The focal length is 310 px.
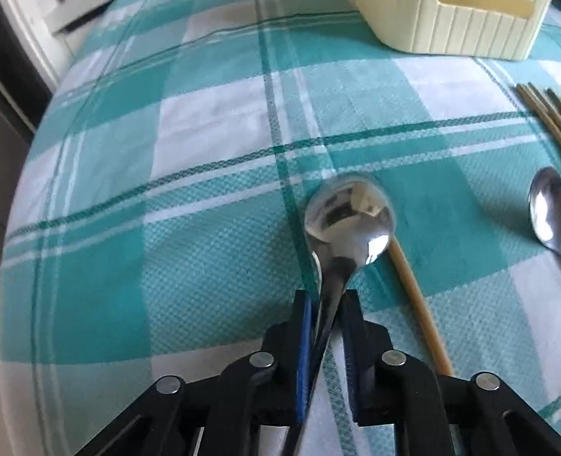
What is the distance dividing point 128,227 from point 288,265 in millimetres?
96

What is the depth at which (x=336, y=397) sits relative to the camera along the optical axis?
0.360 ft

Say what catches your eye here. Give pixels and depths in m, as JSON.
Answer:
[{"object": "large steel spoon", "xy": [350, 218], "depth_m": 0.129}, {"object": "smaller spoon", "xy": [548, 211], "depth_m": 0.114}]

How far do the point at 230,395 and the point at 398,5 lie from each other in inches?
9.69

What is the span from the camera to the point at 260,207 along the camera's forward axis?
15.4cm

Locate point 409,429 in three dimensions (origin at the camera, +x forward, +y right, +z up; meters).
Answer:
(0.052, 0.026, -0.044)

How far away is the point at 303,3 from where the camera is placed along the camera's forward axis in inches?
10.29

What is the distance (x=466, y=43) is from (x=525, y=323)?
8.53 inches

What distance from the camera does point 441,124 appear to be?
163 mm

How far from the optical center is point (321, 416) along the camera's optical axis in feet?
0.351

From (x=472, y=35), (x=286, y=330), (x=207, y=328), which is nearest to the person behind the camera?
(x=286, y=330)

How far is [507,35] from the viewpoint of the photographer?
166 millimetres

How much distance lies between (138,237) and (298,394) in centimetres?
12.5

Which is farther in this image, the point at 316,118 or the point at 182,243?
the point at 316,118

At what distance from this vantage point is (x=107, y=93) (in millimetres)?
235

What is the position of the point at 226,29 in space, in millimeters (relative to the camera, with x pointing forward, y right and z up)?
(250, -59, 191)

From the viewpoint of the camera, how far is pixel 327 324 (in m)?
0.117

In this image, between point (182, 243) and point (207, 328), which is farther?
point (182, 243)
